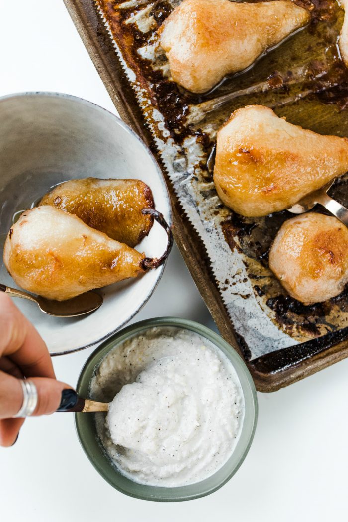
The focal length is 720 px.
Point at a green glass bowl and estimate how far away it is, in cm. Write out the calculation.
Position in the image: (158, 491)
Edge pixels: (81, 444), (255, 392)
Span in pixels = √((255 − 81)² + (444 − 392)²) = 182 px
Physical span ≈ 12.0 cm
Distance from the camera = focal length × physical span / span in pixels = 720 × 12.0 / 182 = 47.5 cm
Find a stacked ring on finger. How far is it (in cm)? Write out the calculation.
Position in the image: (28, 398)
Edge pixels: (25, 416), (30, 380)
Span in pixels = √((30 − 25)² + (416 − 380)²) = 36 px
Physical span ≈ 1.9 cm
Distance from the camera = focal length × physical span / span in pixels = 720 × 1.9 / 36 = 38.0 cm
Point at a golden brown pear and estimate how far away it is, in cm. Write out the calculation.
Position in the image: (65, 255)
Edge pixels: (4, 244), (143, 269)
Span in pixels = √((143 − 4)² + (269 − 244)²) = 141 px
Physical span ≈ 8.6 cm
Distance from the camera = focal length × physical span / span in pixels = 720 × 8.6 / 141 = 43.9 cm
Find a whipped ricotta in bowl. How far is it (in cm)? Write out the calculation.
Position in the image: (168, 406)
Edge pixels: (153, 328), (182, 485)
Span in pixels = √((182 − 153)² + (485 − 328)²) = 160 px
Physical span ≈ 10.7 cm
Distance from the camera = focal length × physical span / span in pixels = 720 × 10.7 / 160 = 48.1 cm
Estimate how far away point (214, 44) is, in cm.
49.9
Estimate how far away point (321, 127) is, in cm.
52.2
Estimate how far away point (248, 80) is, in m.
0.521
